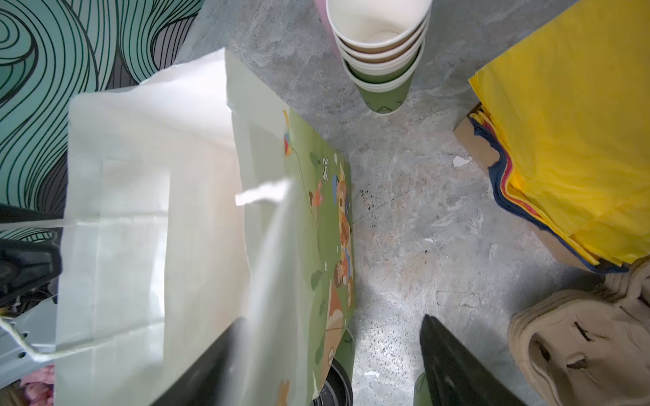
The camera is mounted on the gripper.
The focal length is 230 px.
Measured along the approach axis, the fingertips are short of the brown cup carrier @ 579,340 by 3.9 in.
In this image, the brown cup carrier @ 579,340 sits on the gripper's right.
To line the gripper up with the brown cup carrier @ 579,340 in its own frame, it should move 10.7 in right and 6.0 in down.
